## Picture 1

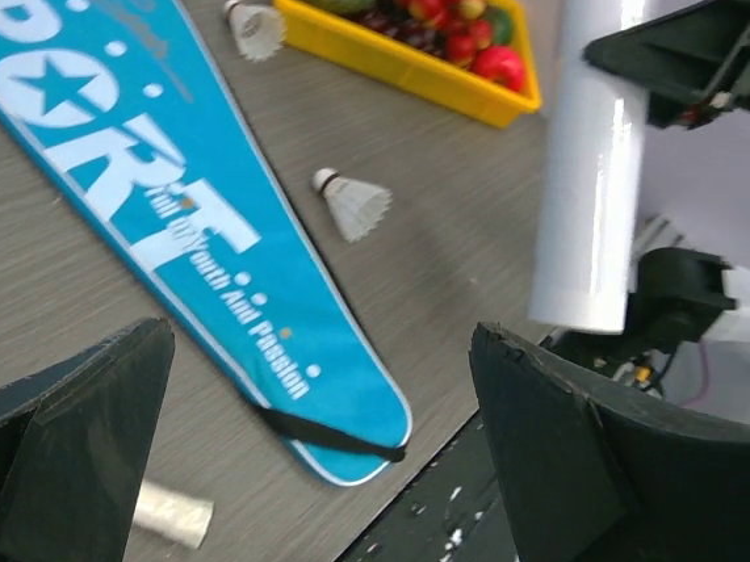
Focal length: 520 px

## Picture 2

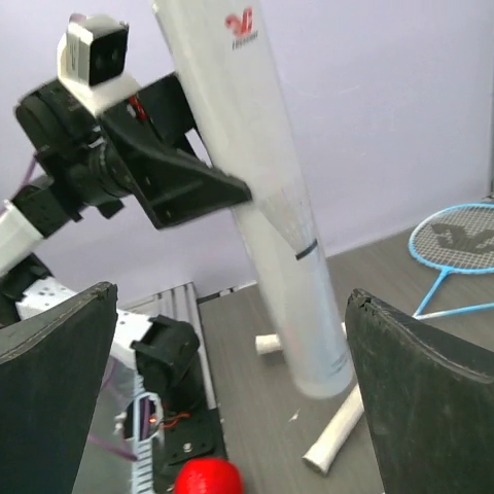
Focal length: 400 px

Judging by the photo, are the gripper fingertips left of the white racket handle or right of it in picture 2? Left.
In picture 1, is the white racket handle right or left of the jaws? Left.
